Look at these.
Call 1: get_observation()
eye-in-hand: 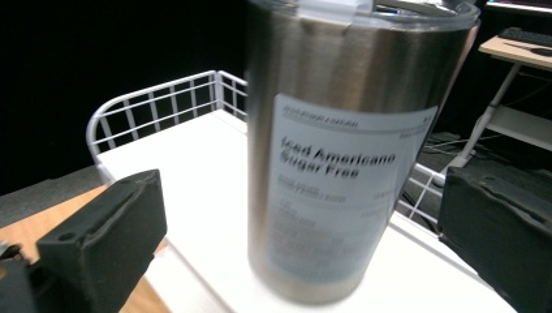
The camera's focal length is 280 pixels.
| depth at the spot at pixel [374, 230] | 14 centimetres |
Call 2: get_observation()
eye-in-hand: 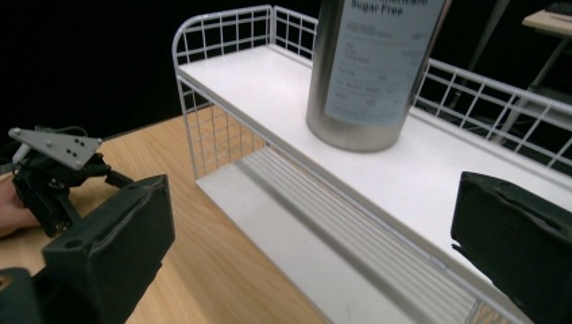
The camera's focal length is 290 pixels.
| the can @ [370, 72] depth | 20 centimetres |
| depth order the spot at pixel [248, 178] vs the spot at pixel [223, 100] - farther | the spot at pixel [248, 178] |
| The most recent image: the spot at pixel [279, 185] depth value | 46 centimetres |
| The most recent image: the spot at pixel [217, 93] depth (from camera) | 31 centimetres |
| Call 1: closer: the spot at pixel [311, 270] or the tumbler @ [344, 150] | the tumbler @ [344, 150] |
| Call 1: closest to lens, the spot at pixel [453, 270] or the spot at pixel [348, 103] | the spot at pixel [348, 103] |
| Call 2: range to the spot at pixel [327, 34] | 21 centimetres |
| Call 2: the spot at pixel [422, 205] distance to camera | 21 centimetres |
